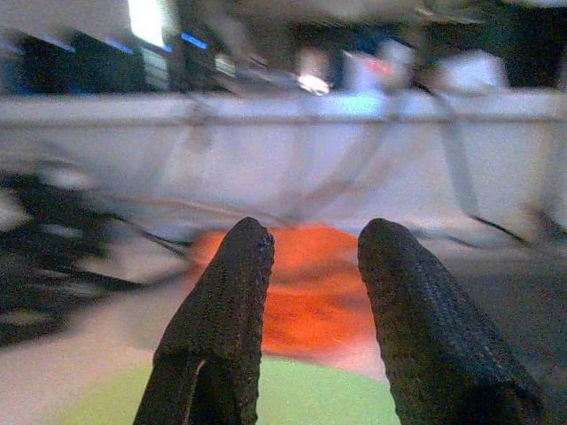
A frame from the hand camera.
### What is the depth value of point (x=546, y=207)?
Point (x=546, y=207) sits about 0.531m away.

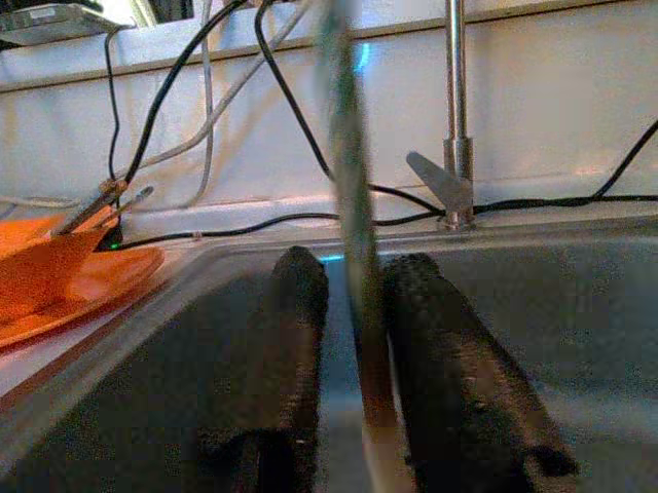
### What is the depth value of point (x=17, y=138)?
Point (x=17, y=138) sits about 0.510m away.

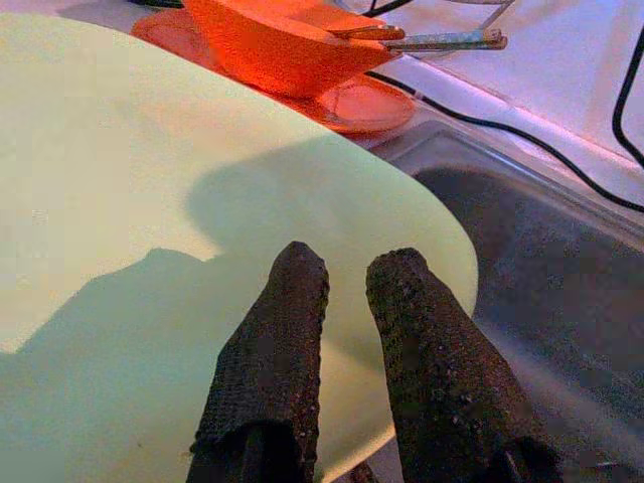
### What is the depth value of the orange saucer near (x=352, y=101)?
The orange saucer near (x=352, y=101) sits about 0.318m away.

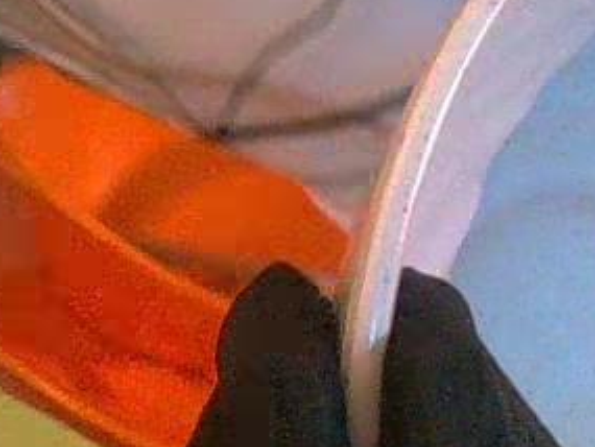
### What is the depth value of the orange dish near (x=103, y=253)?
The orange dish near (x=103, y=253) sits about 0.275m away.

